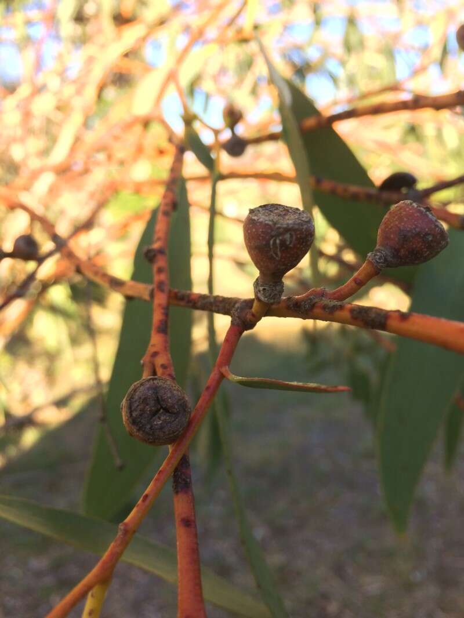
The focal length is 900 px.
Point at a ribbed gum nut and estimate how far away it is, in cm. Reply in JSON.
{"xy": [276, 244], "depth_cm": 10.9}
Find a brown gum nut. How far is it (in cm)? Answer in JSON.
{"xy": [408, 236], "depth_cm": 11.2}
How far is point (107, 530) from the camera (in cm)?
14.6
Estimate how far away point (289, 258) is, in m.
0.110
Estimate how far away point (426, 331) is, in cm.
10.3
